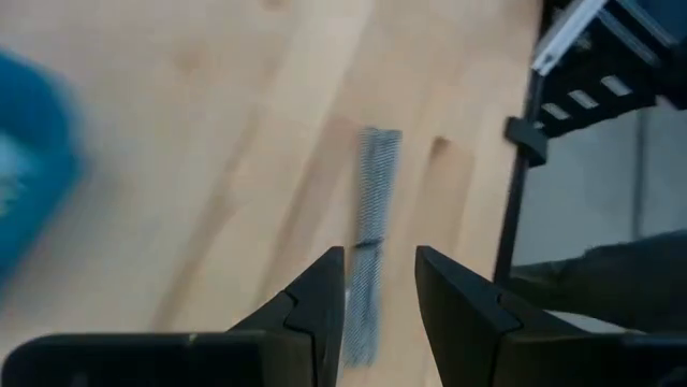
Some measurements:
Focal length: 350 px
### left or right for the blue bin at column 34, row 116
Left, judging by the image.

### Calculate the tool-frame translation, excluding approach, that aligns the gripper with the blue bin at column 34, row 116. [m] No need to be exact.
The gripper should go 0.17 m left and 0.03 m up.

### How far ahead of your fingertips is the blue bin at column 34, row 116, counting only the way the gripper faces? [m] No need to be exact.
Around 0.08 m forward.

